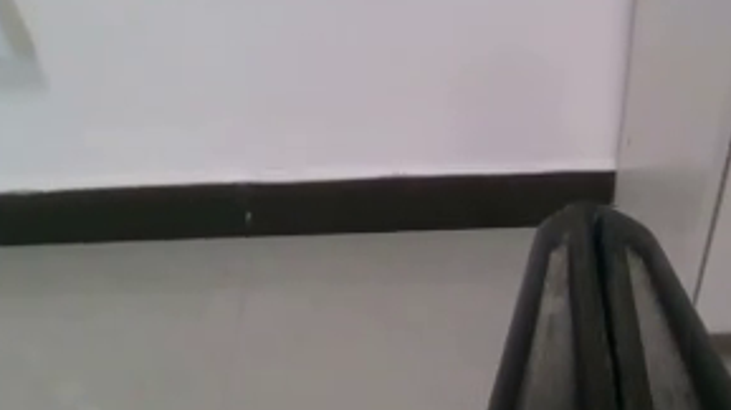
- front-most of the spot at pixel [663, 105], the spot at pixel [213, 261]: spot at pixel [663, 105]
- the spot at pixel [34, 191] distance from lens (millimetres): 737
- camera range to the spot at pixel [380, 168] (millimetres): 702
- sensor-to-spot at pixel [547, 110] distance (millimetres): 658
- the spot at pixel [577, 49] depth (from camera) (millimetres): 623
- distance camera to the spot at pixel [282, 380] (millimetres): 651
